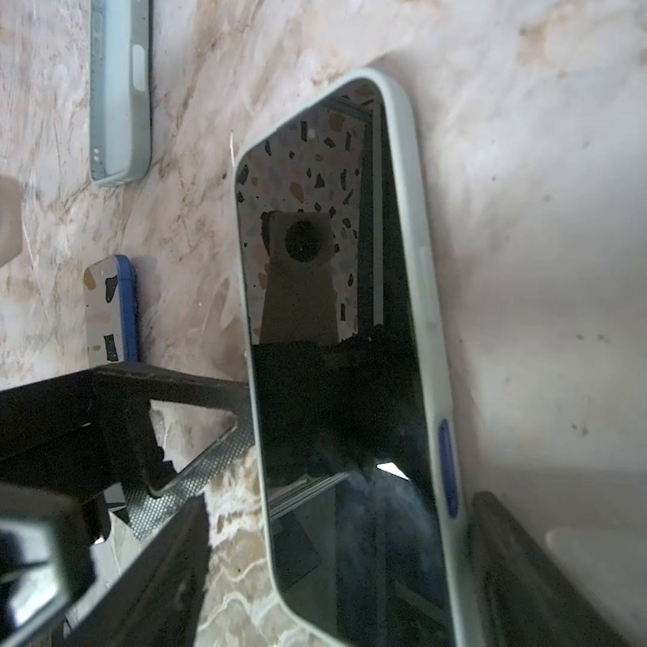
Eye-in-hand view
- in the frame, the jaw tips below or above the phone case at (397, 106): below
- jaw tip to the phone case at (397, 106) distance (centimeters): 9.5
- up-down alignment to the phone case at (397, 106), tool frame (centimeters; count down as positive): -8.1
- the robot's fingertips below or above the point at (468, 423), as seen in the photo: below
